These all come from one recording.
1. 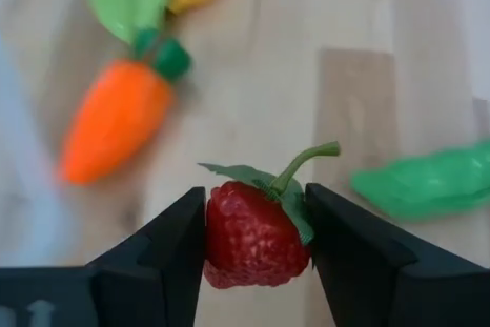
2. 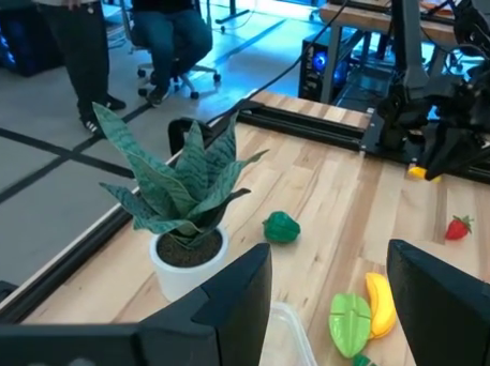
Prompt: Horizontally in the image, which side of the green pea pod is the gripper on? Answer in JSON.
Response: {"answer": "left"}

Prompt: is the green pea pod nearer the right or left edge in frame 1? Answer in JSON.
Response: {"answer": "right"}

